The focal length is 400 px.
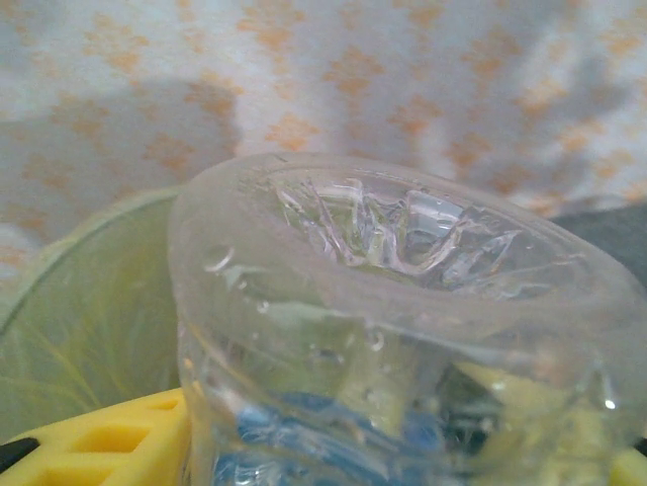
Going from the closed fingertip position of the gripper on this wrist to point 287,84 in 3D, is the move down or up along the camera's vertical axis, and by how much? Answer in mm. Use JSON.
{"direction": "up", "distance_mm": 198}

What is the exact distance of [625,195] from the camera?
0.60 m

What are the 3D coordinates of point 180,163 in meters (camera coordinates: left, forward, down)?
(0.163, 0.467, -0.095)

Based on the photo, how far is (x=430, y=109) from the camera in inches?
17.63

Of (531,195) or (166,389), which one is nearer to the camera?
(166,389)

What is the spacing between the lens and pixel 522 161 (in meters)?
0.52

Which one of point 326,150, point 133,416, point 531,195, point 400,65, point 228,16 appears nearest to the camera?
point 133,416

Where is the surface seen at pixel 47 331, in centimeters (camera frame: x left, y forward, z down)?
(20.0, 29.0, 6.4)

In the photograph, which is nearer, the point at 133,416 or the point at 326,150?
the point at 133,416

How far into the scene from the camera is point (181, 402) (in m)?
0.08

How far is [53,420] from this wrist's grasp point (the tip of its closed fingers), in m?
0.28

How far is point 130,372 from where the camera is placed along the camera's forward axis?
0.38 meters

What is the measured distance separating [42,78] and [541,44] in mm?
491

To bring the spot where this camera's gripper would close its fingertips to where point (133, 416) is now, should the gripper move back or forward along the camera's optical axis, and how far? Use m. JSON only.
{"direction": "back", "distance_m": 0.022}

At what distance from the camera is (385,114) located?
0.45m

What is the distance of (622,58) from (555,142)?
10.9 cm

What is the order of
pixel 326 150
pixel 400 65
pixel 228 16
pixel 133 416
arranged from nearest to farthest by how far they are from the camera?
pixel 133 416 < pixel 228 16 < pixel 400 65 < pixel 326 150

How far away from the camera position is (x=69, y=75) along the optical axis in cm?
37.4

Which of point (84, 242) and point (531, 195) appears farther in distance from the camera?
point (531, 195)

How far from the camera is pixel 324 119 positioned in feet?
1.46

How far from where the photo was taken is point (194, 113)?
420 mm

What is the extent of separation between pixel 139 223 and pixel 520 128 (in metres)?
0.44

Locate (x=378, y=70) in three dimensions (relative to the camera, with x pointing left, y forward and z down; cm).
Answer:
(-6.1, 40.4, -17.7)

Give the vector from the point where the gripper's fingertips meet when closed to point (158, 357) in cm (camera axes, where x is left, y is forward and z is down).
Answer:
(17.0, 32.2, 8.5)

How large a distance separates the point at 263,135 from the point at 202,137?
67 mm

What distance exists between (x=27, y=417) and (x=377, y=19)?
16.53 inches

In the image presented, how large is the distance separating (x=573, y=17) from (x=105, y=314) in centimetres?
51.5
